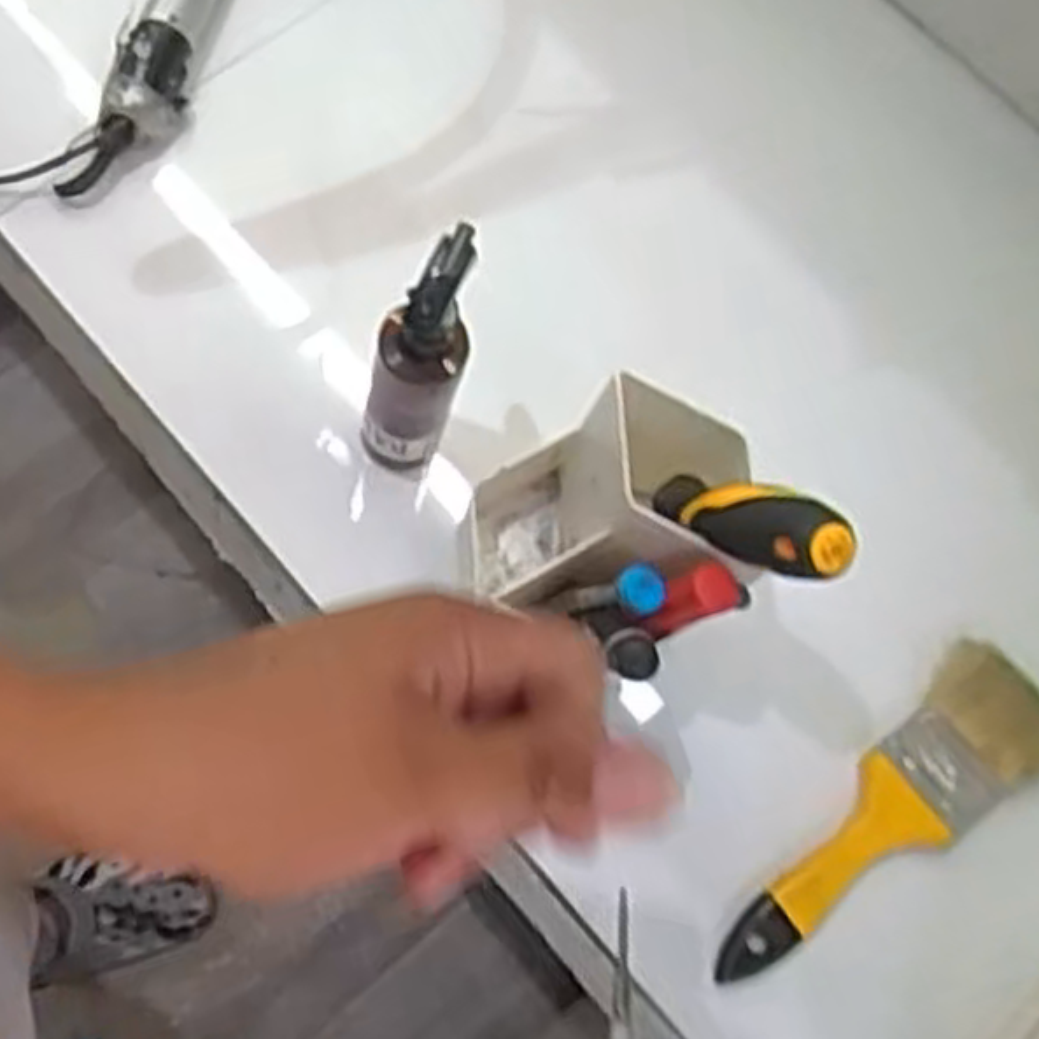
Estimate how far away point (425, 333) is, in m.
0.534
